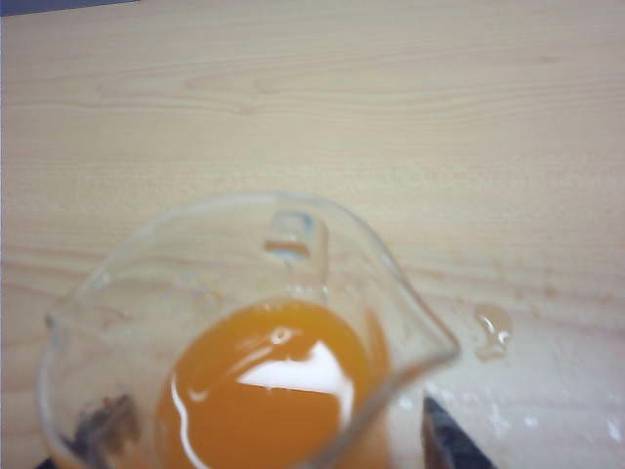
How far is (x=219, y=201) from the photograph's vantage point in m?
0.196

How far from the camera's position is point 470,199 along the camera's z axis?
0.174 metres

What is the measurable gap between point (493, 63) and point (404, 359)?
7.53 inches

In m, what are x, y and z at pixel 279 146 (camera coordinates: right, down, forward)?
(-0.019, -0.043, 0.221)

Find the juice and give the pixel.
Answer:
[274, 392]

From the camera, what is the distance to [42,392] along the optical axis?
139mm

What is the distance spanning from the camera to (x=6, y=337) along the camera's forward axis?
15.7cm

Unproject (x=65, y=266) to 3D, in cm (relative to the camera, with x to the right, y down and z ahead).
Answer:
(-10.2, 1.3, 18.0)

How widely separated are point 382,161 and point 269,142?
61mm

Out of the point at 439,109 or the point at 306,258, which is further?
the point at 439,109

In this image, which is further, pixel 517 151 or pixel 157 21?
pixel 157 21

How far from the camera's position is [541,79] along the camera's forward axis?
0.754ft

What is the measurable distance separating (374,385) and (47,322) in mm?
116

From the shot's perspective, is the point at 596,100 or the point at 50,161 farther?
the point at 50,161

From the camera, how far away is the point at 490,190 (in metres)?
0.176

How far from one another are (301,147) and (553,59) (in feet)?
0.490

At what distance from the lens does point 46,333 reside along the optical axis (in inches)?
6.15

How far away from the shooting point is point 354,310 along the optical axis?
147 millimetres
